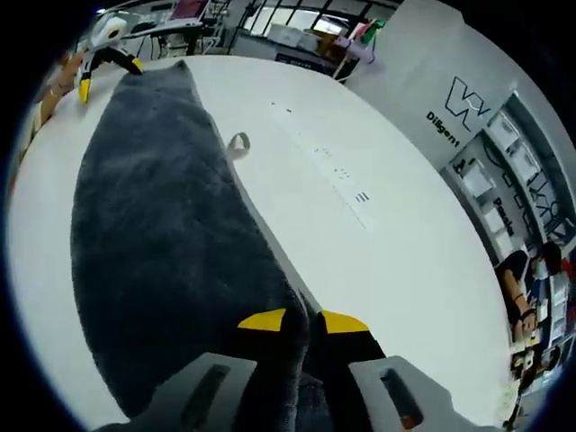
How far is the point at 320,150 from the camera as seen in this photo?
255mm

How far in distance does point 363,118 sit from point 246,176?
451 millimetres

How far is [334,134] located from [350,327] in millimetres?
308

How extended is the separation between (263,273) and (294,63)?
2.410 m

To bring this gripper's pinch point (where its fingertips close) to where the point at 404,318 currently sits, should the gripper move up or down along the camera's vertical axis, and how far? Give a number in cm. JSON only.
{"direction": "down", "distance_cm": 4.2}

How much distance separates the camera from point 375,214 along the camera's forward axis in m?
0.225

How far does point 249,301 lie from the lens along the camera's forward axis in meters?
0.106

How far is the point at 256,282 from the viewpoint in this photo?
0.114 metres

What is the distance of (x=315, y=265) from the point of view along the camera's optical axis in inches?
6.08

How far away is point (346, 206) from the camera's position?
0.210 m

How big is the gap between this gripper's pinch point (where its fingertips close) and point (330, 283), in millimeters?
28

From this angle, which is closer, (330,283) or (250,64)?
(330,283)

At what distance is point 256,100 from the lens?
27.8 cm

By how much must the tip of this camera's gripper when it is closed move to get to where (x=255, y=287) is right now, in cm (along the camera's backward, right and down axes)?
(1.6, -3.9, -1.6)

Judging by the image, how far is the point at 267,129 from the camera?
0.772 feet

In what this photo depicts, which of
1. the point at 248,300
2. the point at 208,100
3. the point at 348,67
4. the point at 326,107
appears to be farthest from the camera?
the point at 348,67

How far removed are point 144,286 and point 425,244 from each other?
1.076ft

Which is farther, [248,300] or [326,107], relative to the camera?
[326,107]

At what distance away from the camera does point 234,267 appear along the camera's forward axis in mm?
113

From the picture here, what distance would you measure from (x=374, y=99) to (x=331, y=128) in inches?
92.55

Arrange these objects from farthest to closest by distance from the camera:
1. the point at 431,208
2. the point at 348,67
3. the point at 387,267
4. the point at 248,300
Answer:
the point at 348,67, the point at 431,208, the point at 387,267, the point at 248,300

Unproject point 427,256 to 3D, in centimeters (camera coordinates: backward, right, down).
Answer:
(-23.3, 19.0, 4.6)

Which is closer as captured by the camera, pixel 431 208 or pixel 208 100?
pixel 208 100

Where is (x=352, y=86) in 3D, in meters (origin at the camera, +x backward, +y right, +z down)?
(-1.995, 0.711, -1.859)

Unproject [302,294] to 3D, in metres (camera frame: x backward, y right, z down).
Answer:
(-0.128, 0.002, 0.049)

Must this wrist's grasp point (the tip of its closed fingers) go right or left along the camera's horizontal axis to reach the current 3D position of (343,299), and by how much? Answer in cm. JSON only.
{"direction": "right", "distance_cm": 2.5}
